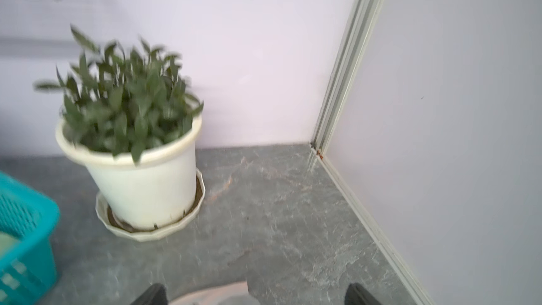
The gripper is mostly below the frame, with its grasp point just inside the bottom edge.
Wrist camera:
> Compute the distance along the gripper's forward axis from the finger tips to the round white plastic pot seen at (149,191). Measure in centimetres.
17.0 cm
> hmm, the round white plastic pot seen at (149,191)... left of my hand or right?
left
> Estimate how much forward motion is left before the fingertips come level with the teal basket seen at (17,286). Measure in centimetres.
8.1 cm
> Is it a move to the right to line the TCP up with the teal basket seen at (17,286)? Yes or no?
no
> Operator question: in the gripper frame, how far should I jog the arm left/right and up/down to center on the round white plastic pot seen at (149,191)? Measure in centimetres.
13.6 cm left, 4.7 cm down
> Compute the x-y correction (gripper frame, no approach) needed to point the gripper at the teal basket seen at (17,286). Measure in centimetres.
24.3 cm left, 10.1 cm down
